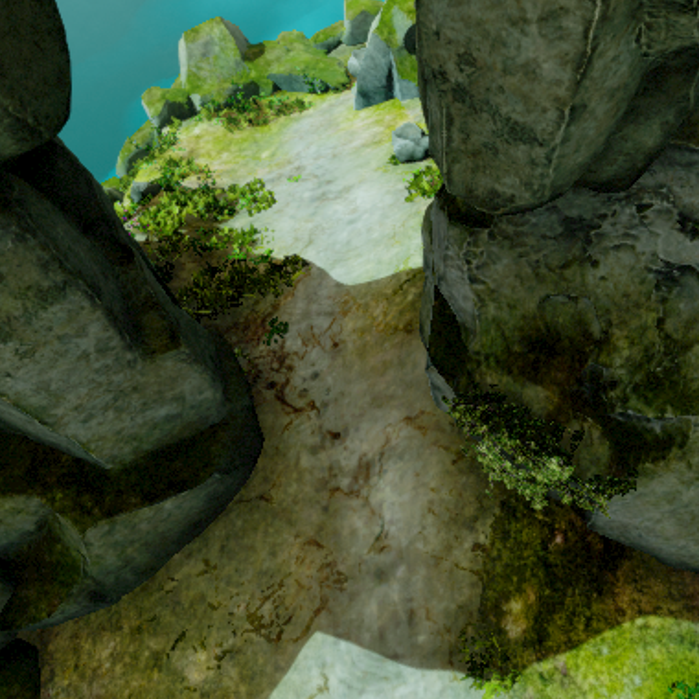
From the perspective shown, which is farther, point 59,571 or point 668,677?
point 59,571

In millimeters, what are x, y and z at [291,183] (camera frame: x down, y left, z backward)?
(-4938, 1654, -17033)

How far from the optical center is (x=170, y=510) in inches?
420

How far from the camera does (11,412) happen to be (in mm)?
9139

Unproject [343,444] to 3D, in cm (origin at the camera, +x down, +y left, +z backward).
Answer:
(168, 7, -1120)

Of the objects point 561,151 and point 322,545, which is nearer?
point 561,151

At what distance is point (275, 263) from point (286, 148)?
26.7ft

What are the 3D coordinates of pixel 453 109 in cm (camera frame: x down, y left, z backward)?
(-195, -85, -452)

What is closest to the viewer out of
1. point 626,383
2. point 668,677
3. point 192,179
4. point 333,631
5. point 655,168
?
point 655,168

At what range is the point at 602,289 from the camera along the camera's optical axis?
21.4 feet

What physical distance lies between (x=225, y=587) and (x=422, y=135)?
35.2 ft

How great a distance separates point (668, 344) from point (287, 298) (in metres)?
8.48

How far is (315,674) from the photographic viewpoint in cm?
1013

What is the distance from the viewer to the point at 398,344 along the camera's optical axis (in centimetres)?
1096

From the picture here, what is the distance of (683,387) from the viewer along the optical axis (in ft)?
20.8

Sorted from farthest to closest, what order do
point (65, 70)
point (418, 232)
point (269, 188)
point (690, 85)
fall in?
point (269, 188), point (418, 232), point (65, 70), point (690, 85)

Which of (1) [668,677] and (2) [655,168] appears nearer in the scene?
(2) [655,168]

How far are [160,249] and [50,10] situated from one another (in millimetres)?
8875

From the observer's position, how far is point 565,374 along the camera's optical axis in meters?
6.97

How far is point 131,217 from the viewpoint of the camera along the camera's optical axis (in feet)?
53.1

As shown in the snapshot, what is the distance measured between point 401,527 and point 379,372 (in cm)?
272

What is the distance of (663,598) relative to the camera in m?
8.02

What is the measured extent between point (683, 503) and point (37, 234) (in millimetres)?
8541
